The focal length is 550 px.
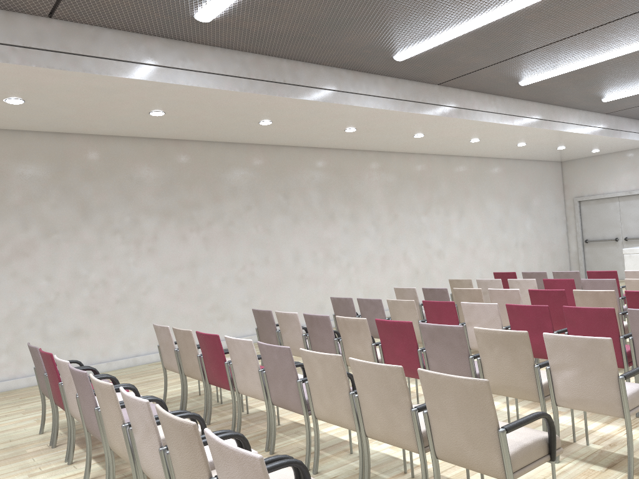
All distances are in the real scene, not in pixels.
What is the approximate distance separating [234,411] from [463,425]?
8.42 ft

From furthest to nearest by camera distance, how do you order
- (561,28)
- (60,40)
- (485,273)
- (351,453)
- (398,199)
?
(485,273), (398,199), (561,28), (60,40), (351,453)

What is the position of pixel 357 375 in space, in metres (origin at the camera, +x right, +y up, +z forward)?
(0.23, -0.82, 3.35)

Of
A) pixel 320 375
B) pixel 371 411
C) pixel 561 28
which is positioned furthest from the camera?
pixel 561 28

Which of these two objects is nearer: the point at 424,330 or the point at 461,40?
the point at 424,330

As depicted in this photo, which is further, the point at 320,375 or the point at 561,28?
the point at 561,28

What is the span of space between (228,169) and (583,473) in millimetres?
7371

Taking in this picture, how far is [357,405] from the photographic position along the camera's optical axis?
342 centimetres

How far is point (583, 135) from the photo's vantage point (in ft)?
38.8

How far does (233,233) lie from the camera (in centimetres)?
956

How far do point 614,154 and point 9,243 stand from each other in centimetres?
1456

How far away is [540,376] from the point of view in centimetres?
381

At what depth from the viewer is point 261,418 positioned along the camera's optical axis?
5.23 meters

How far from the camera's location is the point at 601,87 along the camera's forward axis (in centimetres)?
982

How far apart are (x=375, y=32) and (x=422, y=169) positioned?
21.2 ft

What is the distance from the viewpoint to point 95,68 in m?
5.61

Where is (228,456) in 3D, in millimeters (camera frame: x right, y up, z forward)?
(-331, -788, 2015)

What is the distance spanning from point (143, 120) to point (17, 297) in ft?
9.70

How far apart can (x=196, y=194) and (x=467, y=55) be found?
4.71 m

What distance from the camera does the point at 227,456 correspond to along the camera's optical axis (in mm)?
2024

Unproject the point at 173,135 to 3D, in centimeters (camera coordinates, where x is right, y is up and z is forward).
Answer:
(-228, 164, 865)

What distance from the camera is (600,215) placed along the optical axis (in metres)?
15.5

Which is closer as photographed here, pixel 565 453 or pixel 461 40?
pixel 565 453
